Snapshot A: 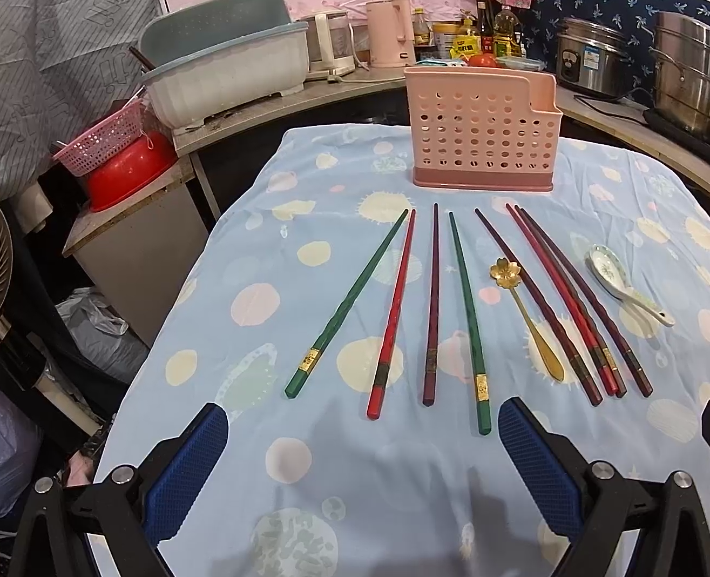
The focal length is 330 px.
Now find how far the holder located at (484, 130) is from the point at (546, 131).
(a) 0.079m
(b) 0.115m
(a) 0.079m
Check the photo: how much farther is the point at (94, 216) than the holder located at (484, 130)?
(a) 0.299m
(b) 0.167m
(a) 0.299m
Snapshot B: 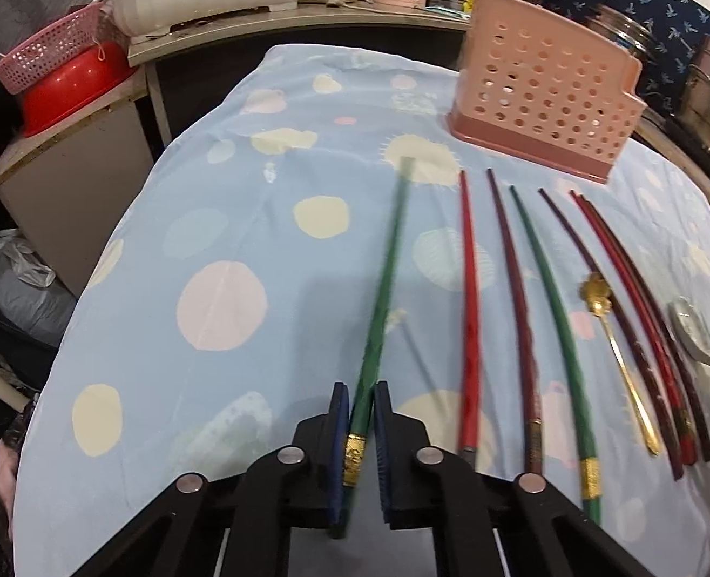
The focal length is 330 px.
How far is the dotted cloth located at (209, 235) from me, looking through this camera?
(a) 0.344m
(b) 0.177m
(b) 0.177m
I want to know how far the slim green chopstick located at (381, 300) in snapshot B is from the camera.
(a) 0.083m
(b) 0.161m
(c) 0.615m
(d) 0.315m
(b) 0.161m
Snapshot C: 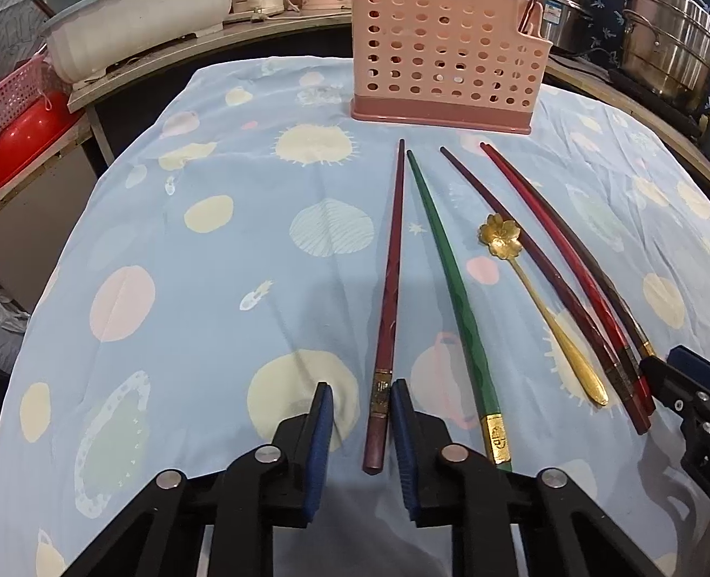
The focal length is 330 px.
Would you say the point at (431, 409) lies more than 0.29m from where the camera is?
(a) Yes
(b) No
(b) No
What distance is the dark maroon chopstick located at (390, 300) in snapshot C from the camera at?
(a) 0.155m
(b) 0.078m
(a) 0.155m
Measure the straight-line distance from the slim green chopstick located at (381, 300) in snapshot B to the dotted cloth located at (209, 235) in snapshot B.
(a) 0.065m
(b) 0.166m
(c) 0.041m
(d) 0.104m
(d) 0.104m
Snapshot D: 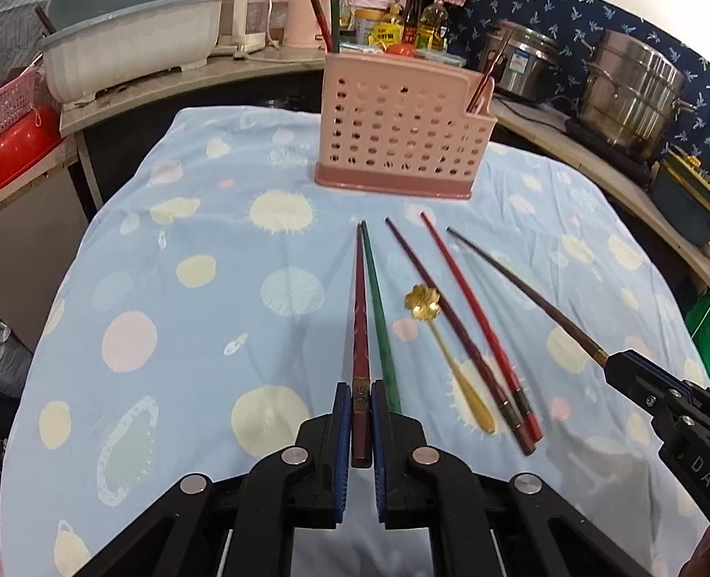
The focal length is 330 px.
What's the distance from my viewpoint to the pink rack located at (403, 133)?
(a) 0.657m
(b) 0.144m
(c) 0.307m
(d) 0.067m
(c) 0.307m
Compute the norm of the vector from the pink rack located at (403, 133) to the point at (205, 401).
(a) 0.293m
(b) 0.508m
(a) 0.293m
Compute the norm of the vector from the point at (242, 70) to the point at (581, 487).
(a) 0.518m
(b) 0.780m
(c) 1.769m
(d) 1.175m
(b) 0.780m
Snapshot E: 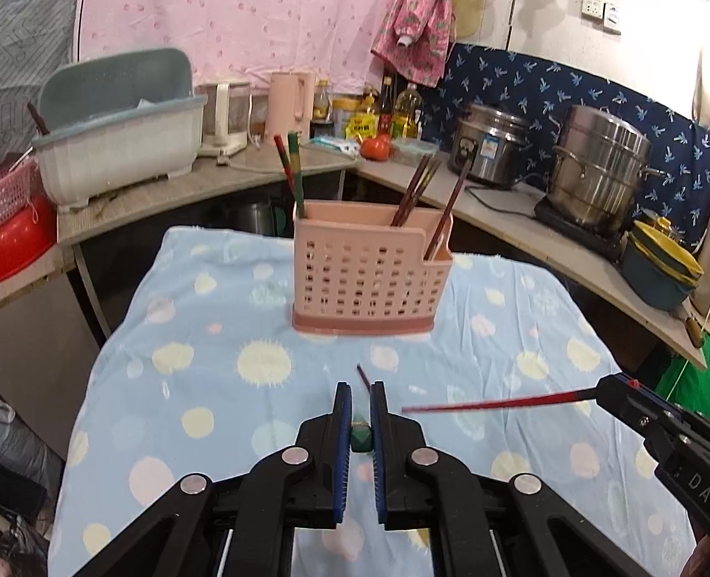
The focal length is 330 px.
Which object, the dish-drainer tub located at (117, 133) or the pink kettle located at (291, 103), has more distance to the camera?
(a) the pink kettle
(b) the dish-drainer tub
(a) the pink kettle
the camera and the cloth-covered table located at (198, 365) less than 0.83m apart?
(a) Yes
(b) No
(a) Yes
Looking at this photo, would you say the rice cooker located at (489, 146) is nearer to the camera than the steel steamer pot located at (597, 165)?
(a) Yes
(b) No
(b) No
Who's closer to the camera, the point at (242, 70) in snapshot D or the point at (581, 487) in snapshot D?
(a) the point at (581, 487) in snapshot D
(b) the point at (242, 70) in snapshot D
(a) the point at (581, 487) in snapshot D
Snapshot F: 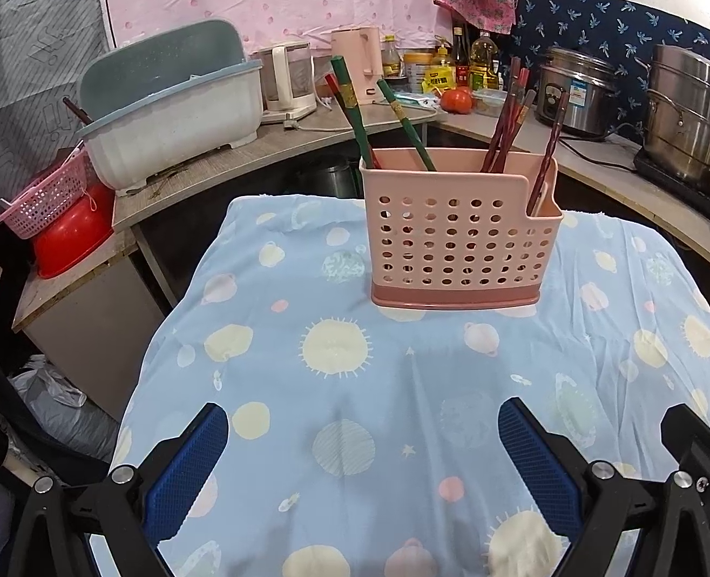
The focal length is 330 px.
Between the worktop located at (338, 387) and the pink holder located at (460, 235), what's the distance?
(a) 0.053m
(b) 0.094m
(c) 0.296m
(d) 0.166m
(d) 0.166m
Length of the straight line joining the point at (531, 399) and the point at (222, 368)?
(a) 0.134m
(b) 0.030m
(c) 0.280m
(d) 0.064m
(c) 0.280m
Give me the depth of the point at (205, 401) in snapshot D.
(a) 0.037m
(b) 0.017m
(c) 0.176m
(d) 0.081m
(c) 0.176m
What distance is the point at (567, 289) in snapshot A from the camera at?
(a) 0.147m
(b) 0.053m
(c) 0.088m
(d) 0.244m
(d) 0.244m
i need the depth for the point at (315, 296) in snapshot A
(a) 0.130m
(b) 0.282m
(b) 0.282m
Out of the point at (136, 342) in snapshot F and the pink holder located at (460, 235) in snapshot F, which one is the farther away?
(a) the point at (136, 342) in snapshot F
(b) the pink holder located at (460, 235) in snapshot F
(a) the point at (136, 342) in snapshot F
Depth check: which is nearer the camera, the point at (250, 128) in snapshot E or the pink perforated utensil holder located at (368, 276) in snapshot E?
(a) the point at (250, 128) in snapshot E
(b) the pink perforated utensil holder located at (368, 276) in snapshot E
(b) the pink perforated utensil holder located at (368, 276) in snapshot E
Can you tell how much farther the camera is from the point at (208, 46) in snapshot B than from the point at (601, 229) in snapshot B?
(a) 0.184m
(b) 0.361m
(a) 0.184m
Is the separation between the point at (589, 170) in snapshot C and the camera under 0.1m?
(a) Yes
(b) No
(b) No
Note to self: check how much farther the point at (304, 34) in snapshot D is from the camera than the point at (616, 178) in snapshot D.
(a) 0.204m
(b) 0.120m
(a) 0.204m
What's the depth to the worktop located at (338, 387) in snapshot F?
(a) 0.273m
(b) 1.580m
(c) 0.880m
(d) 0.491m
(a) 0.273m
